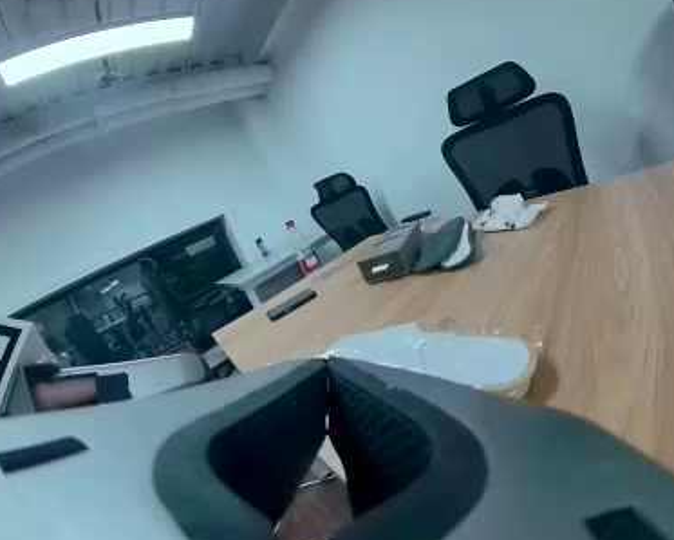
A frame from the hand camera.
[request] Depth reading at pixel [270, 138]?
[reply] about 2.75 m
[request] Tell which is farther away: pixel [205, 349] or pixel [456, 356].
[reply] pixel [205, 349]
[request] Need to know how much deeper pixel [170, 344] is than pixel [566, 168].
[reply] about 1.71 m
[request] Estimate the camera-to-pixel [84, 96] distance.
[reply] about 1.54 m
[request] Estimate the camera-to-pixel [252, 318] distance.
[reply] about 0.88 m
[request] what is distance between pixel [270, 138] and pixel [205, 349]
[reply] about 2.25 m
